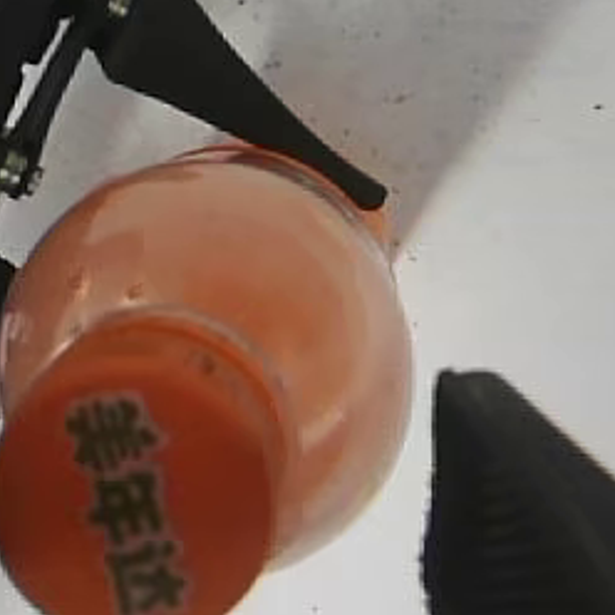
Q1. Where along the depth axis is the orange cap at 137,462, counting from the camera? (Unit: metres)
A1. 0.116 metres

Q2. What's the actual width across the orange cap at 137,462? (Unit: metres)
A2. 0.031 metres

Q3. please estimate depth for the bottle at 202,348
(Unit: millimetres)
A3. 123 millimetres

